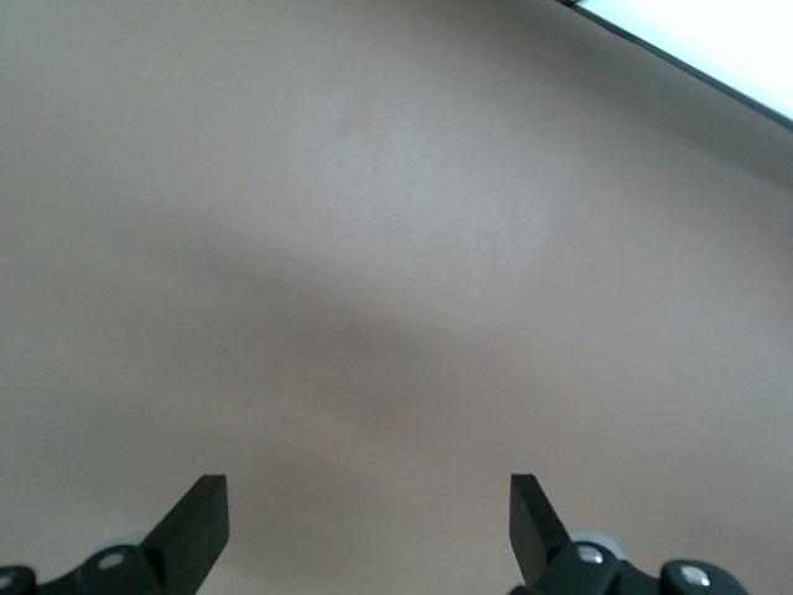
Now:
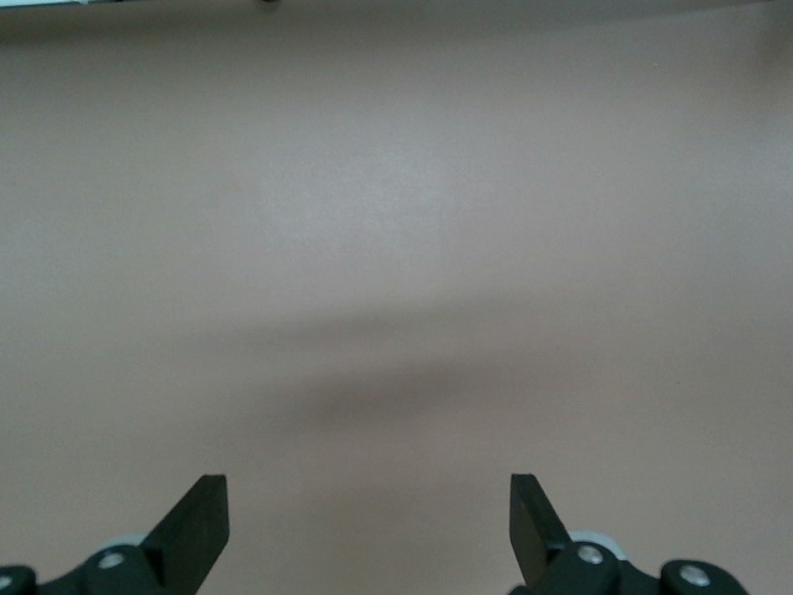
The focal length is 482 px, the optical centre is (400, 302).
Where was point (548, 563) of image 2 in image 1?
on the gripper
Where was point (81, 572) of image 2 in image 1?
on the gripper
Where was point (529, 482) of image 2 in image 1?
on the gripper
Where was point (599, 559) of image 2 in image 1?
on the gripper
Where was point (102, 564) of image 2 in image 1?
on the gripper
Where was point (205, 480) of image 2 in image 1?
on the gripper
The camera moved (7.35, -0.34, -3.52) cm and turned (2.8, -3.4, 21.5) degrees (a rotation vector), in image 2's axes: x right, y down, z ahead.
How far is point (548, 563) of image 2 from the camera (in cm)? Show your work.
Match in image 1: it moves with the camera, so can't triangulate
Depth by eye ≈ 11.2 cm
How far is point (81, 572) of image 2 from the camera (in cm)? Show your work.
Match in image 1: it moves with the camera, so can't triangulate
Depth by eye ≈ 10.0 cm
